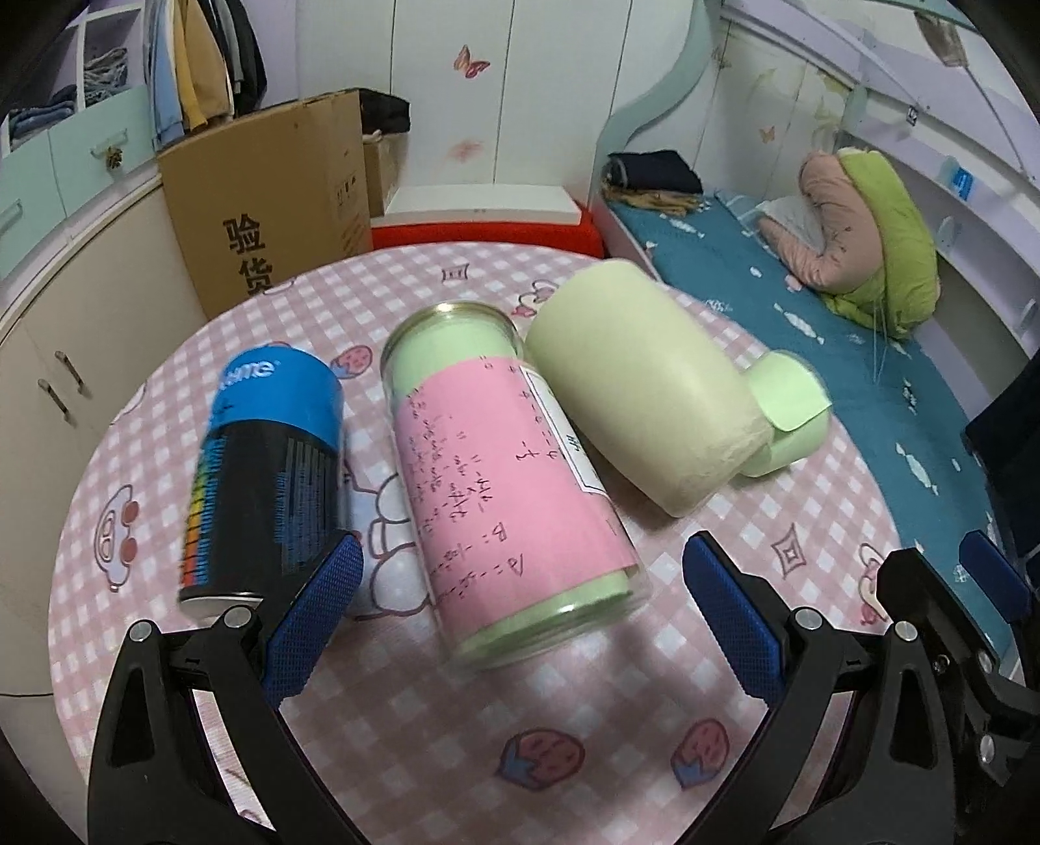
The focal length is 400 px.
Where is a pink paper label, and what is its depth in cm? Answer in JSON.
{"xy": [514, 515], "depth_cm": 10.6}
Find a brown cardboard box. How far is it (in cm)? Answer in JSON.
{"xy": [265, 195], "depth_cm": 62.8}
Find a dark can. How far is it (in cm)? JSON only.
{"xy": [265, 488], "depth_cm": 11.0}
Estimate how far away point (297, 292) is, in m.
0.280
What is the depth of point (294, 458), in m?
0.124
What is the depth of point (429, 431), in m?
0.130
